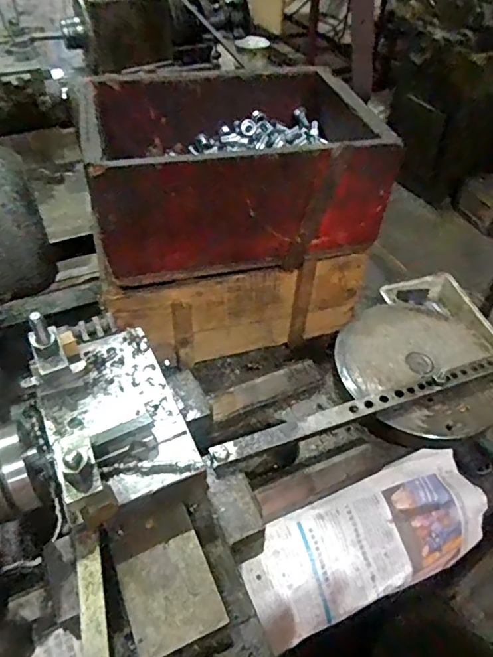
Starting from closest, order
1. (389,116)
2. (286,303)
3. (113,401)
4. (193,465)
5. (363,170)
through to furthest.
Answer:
(193,465), (113,401), (363,170), (286,303), (389,116)

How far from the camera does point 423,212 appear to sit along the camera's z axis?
252.3cm

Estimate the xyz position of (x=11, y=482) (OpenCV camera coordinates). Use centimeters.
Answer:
(-16.8, 11.0, 35.8)

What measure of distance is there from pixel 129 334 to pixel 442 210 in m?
2.329

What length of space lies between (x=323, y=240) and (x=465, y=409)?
10.30 inches

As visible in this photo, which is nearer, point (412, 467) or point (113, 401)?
point (113, 401)

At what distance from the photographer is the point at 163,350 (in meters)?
0.699

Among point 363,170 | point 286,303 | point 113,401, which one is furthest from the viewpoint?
point 286,303

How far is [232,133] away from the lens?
2.311 ft

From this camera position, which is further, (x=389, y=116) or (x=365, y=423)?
(x=389, y=116)

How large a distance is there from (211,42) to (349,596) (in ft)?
3.779

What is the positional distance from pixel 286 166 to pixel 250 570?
43.4 cm

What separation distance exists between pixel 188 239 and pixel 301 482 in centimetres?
29.3

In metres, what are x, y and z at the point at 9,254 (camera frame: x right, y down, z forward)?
(-0.277, -0.086, 0.584)

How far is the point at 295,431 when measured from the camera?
492 millimetres

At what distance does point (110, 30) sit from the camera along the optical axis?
1091mm

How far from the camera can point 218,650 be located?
37.4 cm

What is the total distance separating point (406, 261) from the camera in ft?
9.077

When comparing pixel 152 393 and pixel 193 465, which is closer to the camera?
pixel 193 465

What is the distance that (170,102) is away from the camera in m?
0.701

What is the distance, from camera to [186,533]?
418 millimetres

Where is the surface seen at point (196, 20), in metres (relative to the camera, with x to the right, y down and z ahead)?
(-0.114, -0.702, 1.141)

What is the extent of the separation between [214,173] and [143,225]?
0.311 ft
